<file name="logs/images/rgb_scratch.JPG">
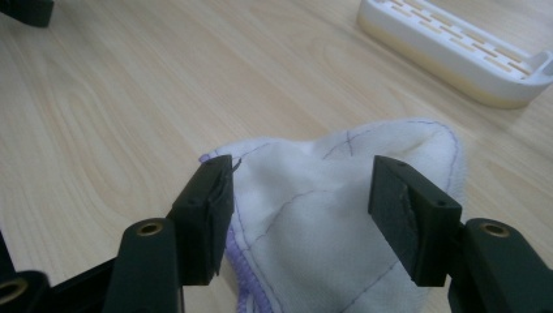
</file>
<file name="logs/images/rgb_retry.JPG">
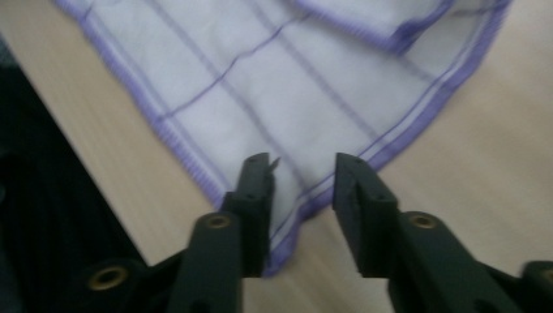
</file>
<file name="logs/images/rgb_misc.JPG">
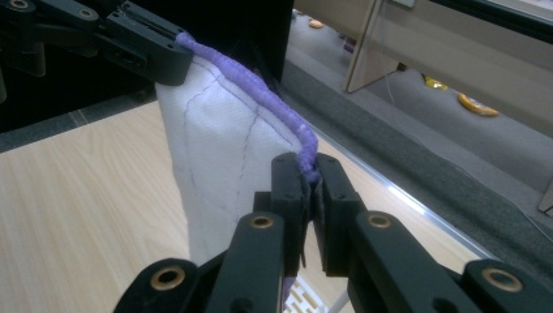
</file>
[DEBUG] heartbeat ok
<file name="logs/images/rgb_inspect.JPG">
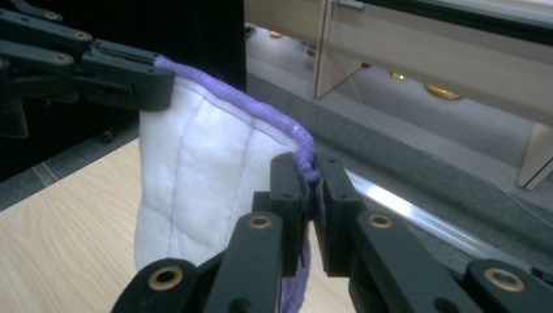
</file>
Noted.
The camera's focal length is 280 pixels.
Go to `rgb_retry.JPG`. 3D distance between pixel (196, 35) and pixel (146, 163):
3 in.
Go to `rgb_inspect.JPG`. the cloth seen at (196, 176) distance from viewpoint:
6 in.
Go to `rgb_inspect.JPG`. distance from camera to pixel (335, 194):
3 in.
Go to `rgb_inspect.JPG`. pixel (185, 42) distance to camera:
53 in.
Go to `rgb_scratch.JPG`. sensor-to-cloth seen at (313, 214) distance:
6 in.
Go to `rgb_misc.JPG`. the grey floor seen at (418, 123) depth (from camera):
66 in.
